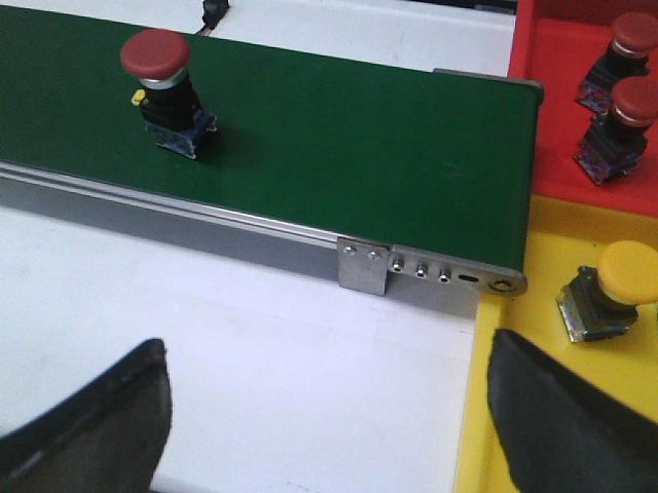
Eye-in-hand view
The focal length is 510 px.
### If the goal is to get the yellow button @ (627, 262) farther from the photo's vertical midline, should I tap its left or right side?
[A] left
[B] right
[A]

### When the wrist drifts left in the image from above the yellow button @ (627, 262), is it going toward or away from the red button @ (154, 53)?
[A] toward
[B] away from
[A]

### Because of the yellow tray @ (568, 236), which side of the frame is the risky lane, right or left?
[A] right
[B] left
[A]

